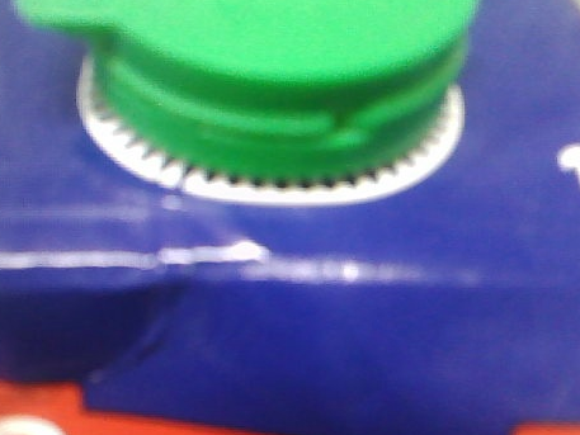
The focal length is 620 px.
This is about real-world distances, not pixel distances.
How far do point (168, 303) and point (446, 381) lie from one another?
0.046 feet

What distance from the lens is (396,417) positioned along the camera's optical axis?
0.104 ft

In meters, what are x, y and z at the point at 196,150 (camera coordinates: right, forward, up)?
(-0.005, 0.033, 0.004)

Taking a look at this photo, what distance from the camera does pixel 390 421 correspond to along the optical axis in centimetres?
3.2

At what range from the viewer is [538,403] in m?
0.032

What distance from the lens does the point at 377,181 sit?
0.034m

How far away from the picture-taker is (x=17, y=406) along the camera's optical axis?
33mm

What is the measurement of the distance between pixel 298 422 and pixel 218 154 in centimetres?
1.4

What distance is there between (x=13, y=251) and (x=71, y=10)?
0.013m

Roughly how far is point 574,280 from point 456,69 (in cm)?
1.3

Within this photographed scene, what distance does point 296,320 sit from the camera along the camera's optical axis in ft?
0.101

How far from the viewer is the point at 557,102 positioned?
0.040 metres

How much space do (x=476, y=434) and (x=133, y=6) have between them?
2.8 centimetres

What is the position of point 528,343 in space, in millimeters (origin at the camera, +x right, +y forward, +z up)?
(12, 31, -6)

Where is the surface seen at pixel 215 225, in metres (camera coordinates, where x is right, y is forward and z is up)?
(-0.004, 0.031, 0.000)

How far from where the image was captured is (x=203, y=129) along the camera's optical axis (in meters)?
0.032

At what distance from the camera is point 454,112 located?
0.125 feet

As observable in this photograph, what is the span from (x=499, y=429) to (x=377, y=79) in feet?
0.060
